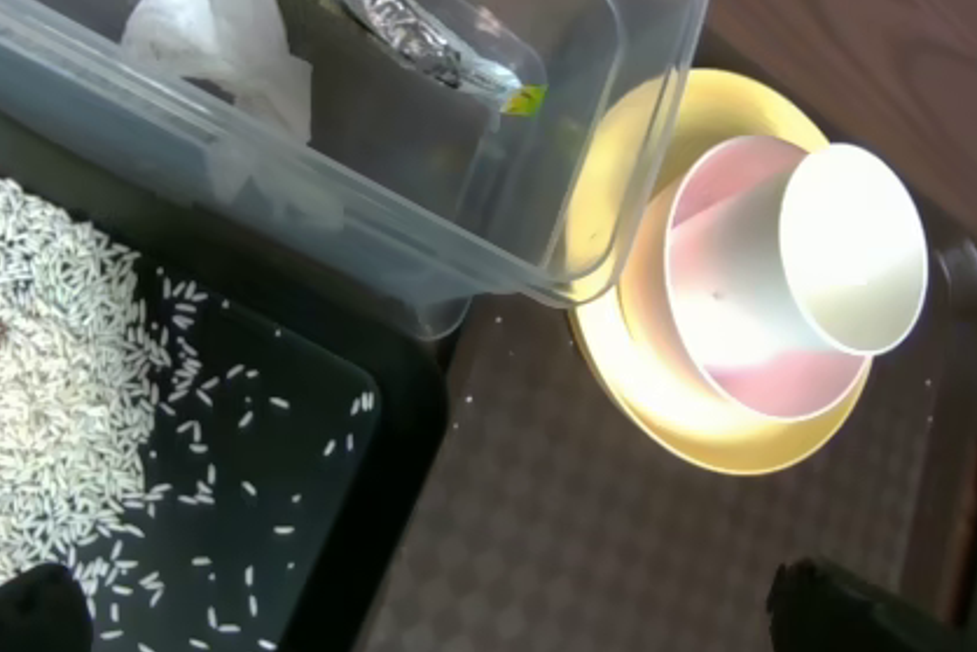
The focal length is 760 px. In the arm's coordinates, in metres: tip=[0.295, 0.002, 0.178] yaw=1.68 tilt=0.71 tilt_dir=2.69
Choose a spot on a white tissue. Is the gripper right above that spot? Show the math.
White tissue: pixel (220, 17)
Where the gripper would land: (200, 493)
Gap right in the picture ≈ -0.005 m, after correcting for the viewing angle (in raw pixels, the point is right of the landing spot)
Gap up in the picture ≈ 0.159 m
Picture right, in the arm's axes = (cos(yaw), sin(yaw)) = (cos(1.68), sin(1.68)) = (-0.109, 0.994)
Picture up, in the arm's axes = (-sin(yaw), cos(yaw)) = (-0.994, -0.109)
Move = gap right · picture right + gap up · picture up = -0.005 · (-0.109, 0.994) + 0.159 · (-0.994, -0.109) = (-0.158, -0.022) m
New position = tip + move = (0.295, 0.002) + (-0.158, -0.022) = (0.137, -0.020) m
Distance to move = √((-0.158)² + (-0.022)²) = 0.160 m
Lined up (within 0.02 m)? 0.160 ≥ 0.02, so no
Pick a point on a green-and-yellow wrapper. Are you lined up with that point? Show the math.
Green-and-yellow wrapper: pixel (398, 8)
Where the gripper would land: (200, 493)
Gap right in the picture ≈ 0.052 m
Gap up in the picture ≈ 0.167 m
Picture right, in the arm's axes = (cos(yaw), sin(yaw)) = (cos(1.68), sin(1.68)) = (-0.109, 0.994)
Picture up, in the arm's axes = (-sin(yaw), cos(yaw)) = (-0.994, -0.109)
Move = gap right · picture right + gap up · picture up = 0.052 · (-0.109, 0.994) + 0.167 · (-0.994, -0.109) = (-0.172, 0.033) m
New position = tip + move = (0.295, 0.002) + (-0.172, 0.033) = (0.123, 0.035) m
Distance to move = √((-0.172)² + 0.033²) = 0.175 m
Lined up (within 0.02 m)? 0.175 ≥ 0.02, so no
